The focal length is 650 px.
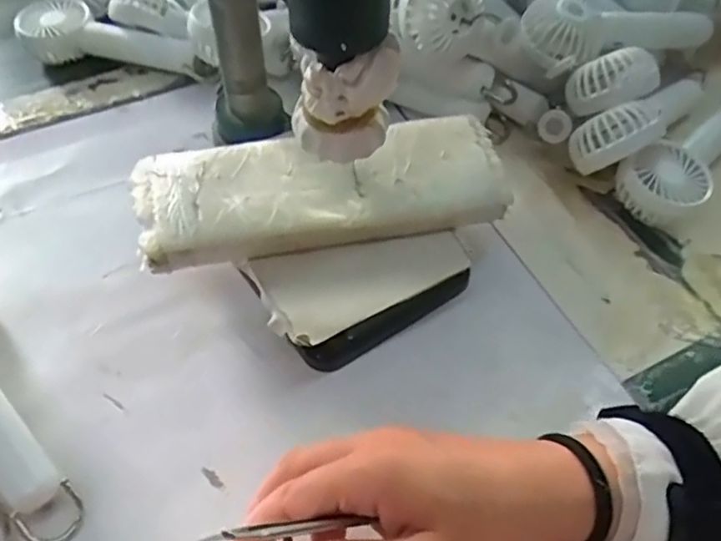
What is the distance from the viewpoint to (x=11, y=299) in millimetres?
391

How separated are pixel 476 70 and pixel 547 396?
229mm

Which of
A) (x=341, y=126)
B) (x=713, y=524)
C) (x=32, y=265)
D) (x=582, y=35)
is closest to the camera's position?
(x=713, y=524)

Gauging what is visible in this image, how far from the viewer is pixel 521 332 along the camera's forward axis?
390mm

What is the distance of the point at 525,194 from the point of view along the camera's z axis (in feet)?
1.439

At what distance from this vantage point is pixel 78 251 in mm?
412

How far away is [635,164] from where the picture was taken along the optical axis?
1.372 feet

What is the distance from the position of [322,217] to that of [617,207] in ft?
0.709

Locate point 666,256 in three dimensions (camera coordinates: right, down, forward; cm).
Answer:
(20.1, -0.9, 42.5)

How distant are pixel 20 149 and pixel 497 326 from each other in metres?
0.354

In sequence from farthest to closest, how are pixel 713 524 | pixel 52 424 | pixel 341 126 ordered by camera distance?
pixel 52 424 → pixel 341 126 → pixel 713 524

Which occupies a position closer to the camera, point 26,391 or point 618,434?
point 618,434

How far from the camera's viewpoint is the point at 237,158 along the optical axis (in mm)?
387

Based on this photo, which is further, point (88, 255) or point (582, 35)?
point (582, 35)

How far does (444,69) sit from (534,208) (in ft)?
0.374

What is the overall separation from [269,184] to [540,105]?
0.224m

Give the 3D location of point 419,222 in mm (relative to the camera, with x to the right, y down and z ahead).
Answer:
(34, -28, 377)

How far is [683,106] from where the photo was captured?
0.487 metres

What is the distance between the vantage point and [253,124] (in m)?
0.423

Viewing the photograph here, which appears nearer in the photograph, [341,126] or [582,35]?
[341,126]

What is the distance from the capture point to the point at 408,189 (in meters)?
0.379

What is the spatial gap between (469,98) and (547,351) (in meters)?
0.195

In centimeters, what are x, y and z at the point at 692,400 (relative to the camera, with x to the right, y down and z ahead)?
(15.1, 5.9, 29.6)
